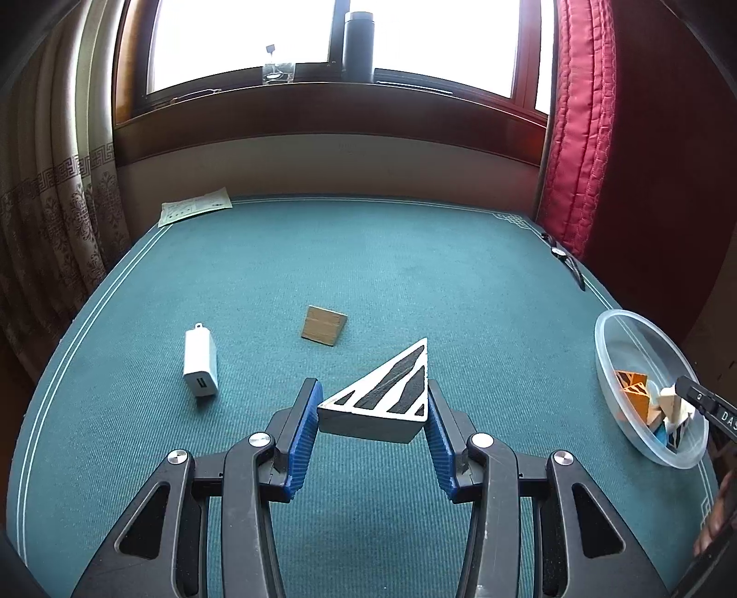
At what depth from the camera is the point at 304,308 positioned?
10.33 inches

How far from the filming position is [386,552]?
11.4 centimetres

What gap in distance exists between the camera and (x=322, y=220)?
1.370ft

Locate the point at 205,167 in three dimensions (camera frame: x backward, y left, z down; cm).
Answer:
(-47.9, 35.3, -30.9)

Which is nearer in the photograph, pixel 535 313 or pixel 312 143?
pixel 535 313

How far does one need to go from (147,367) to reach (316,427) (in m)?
0.19

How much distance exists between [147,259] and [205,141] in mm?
317

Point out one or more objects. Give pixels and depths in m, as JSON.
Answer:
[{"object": "triangular block", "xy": [384, 395], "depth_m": 0.101}, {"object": "teal tabletop", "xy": [368, 257], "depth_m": 0.343}]

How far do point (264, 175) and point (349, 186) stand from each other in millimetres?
183

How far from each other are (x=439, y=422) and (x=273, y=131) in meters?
0.59

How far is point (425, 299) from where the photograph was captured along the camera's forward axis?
0.29m

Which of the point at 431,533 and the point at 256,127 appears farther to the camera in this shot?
the point at 256,127

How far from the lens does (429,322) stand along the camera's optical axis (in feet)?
0.86

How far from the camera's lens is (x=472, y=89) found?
53.6 cm

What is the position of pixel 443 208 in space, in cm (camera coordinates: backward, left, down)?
(-51.5, -14.7, -20.1)

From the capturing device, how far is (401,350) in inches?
9.18

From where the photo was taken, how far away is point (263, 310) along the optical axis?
0.835 feet
